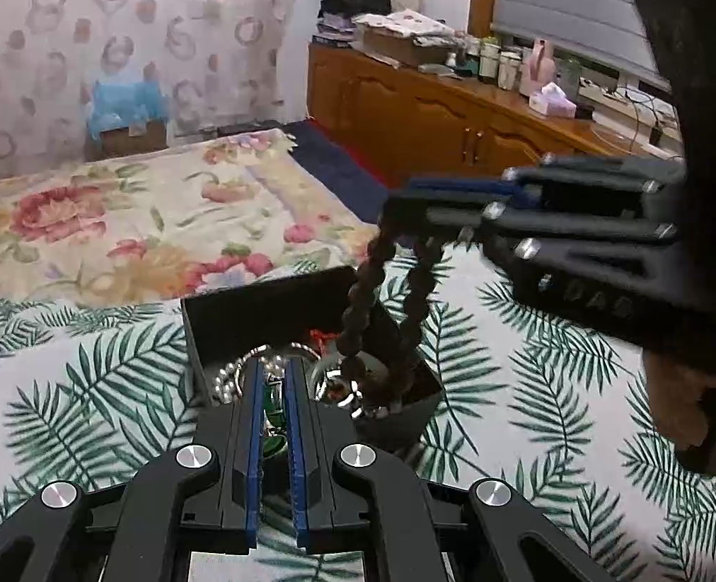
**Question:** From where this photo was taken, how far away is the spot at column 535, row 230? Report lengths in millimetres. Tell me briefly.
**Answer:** From the viewpoint of this photo, the spot at column 535, row 230 is 129 millimetres away.

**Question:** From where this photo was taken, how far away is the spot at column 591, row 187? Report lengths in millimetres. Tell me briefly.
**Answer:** From the viewpoint of this photo, the spot at column 591, row 187 is 155 millimetres away.

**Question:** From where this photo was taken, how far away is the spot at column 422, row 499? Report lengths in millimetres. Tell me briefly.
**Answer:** From the viewpoint of this photo, the spot at column 422, row 499 is 72 millimetres away.

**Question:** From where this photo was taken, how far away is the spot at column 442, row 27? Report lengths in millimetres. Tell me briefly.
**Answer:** From the viewpoint of this photo, the spot at column 442, row 27 is 1595 millimetres away.

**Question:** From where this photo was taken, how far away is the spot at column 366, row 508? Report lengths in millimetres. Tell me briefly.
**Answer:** From the viewpoint of this photo, the spot at column 366, row 508 is 73 millimetres away.

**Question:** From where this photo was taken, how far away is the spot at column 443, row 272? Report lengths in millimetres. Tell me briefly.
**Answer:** From the viewpoint of this photo, the spot at column 443, row 272 is 433 millimetres away.

